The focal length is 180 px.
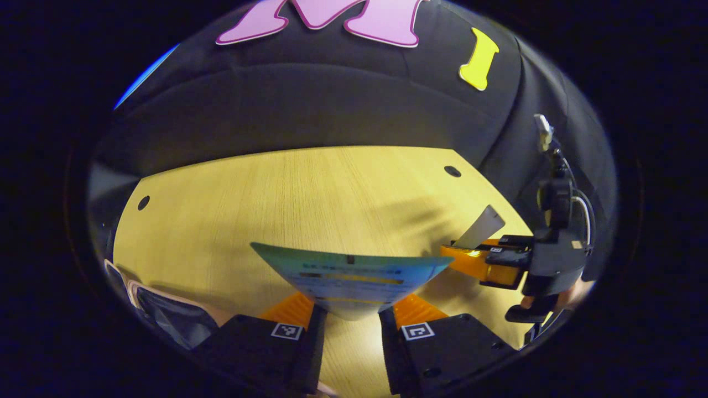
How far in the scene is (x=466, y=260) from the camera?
0.192 metres

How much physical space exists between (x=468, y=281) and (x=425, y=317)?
0.743 ft

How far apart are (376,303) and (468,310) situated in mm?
245

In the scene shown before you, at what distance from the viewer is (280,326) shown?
2.54 inches

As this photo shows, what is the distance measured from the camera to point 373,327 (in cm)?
16.6

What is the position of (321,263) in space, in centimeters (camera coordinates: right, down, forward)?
(-1.0, 2.3, 5.4)

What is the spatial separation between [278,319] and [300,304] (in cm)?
2.2

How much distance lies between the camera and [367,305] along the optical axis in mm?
80

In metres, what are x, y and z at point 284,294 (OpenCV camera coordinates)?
(-0.087, 0.133, 0.183)

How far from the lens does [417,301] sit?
0.098 m

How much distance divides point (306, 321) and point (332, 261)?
0.066 metres

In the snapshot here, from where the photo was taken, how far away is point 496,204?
1.265 ft

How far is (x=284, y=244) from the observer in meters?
0.232

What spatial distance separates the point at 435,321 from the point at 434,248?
222 millimetres

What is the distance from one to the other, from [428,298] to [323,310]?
18.5cm

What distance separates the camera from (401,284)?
0.062 m

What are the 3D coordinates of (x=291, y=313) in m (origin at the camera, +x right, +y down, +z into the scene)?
(-0.038, 0.079, 0.085)

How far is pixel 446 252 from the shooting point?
0.735ft
